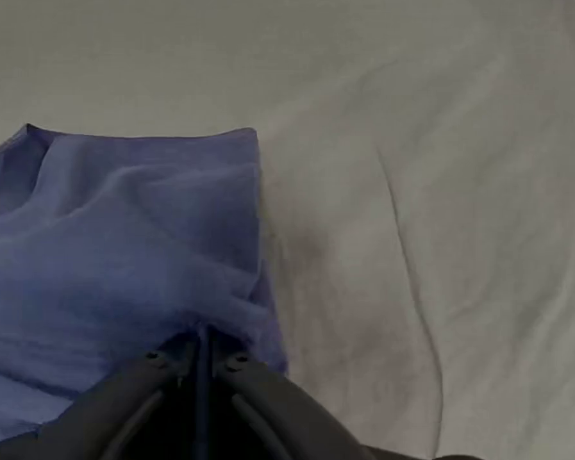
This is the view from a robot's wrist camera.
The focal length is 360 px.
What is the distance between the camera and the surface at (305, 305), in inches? Its depth is about 6.6 inches.
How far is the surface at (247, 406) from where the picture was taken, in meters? Close to 0.076 meters.
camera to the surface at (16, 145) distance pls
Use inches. I'd estimate 7.0 inches.
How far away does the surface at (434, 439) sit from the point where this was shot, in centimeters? 14.2 centimeters or so.
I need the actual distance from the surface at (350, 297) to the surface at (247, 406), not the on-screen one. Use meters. 0.101 meters or so.
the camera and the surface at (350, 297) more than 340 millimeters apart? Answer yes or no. No.
